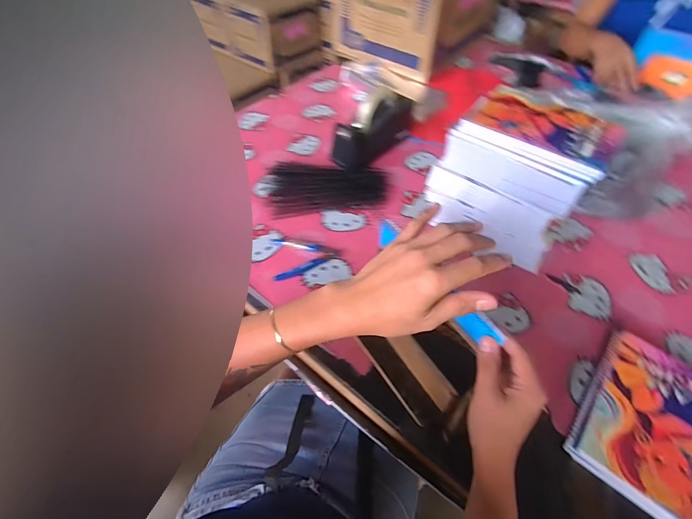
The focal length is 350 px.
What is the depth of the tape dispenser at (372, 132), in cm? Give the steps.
Edges: (336, 165), (407, 97)
Physical size: about 21.1 cm
Size in the image = sqrt((407 - 336)^2 + (165 - 97)^2) = 98 px
Distance from the camera = focal length * physical size / size in the image = 350 * 21.1 / 98 = 75.4 cm
